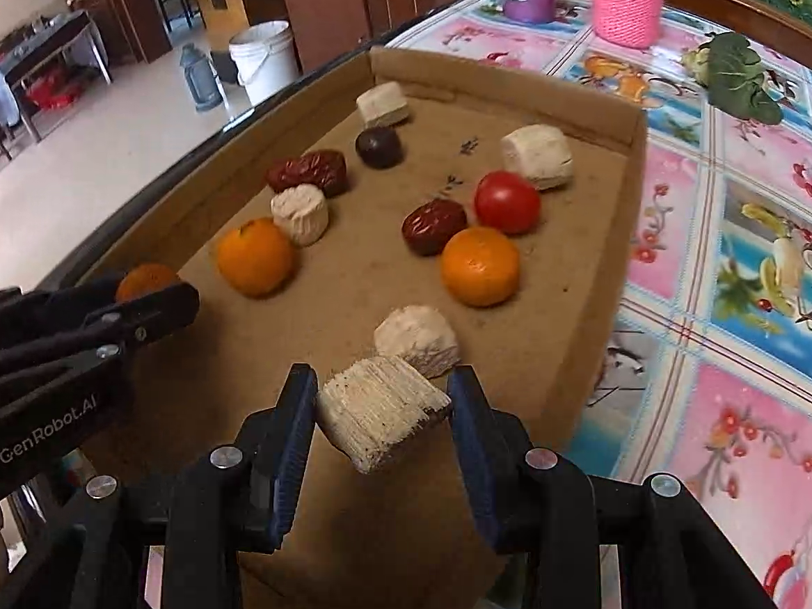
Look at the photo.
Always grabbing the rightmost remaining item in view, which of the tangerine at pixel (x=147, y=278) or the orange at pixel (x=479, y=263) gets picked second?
the tangerine
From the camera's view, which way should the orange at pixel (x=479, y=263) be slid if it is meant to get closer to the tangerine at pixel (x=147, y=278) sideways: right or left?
left
